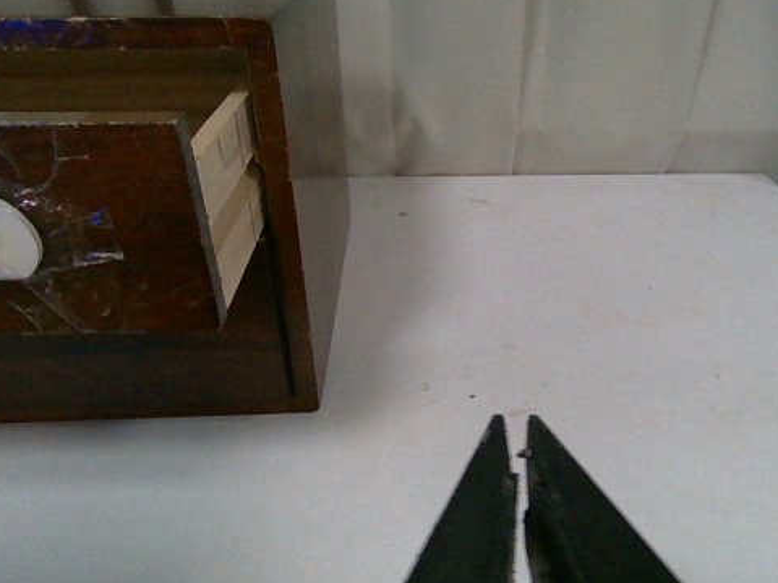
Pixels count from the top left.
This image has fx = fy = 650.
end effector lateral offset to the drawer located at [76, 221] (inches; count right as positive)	-5.1
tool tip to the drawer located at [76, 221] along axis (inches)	4.5
